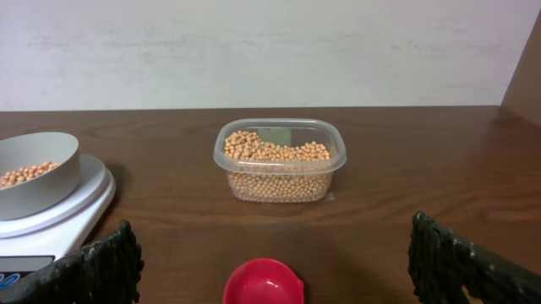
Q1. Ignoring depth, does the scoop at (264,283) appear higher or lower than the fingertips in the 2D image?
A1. lower

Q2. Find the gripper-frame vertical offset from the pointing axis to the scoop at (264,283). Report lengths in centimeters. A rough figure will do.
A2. down: 13 centimeters

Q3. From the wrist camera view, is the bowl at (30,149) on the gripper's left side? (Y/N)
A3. Y

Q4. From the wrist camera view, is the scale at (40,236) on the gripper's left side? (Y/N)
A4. Y

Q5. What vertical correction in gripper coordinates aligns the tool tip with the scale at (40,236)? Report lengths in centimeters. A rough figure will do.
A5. down: 13 centimeters

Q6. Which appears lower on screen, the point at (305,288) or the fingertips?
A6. the point at (305,288)

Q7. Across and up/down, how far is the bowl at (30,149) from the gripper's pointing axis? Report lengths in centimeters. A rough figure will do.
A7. left: 29 centimeters and down: 7 centimeters

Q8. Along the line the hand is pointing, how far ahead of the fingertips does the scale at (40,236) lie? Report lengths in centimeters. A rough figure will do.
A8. 14 centimeters

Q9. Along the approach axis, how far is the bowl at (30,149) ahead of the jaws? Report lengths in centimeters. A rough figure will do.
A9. 23 centimeters

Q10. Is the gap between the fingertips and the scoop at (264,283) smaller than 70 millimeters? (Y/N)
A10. N

